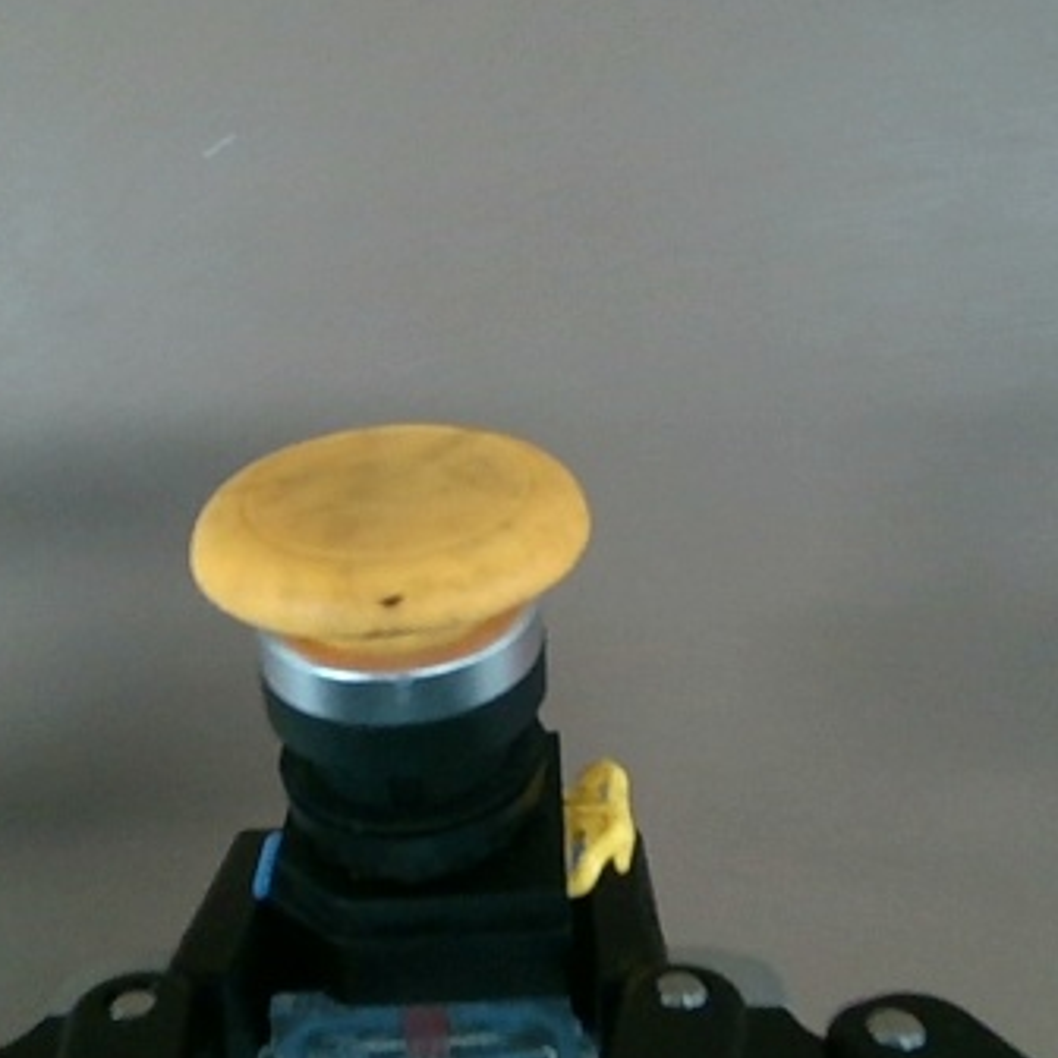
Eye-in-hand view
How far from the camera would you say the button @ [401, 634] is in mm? 119
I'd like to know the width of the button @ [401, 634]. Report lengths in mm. 41
